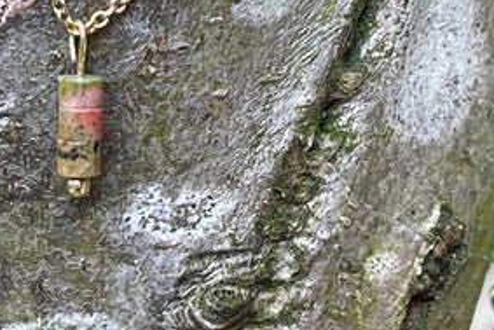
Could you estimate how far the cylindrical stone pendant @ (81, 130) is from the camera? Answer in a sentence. From where the picture was taken, the cylindrical stone pendant @ (81, 130) is about 243 millimetres away.
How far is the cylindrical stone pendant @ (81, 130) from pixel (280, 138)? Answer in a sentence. The Euclidean distance from the cylindrical stone pendant @ (81, 130) to pixel (280, 138) measures 28 millimetres.
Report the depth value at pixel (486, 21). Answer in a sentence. Along the camera's viewing axis, pixel (486, 21) is 260 millimetres out.
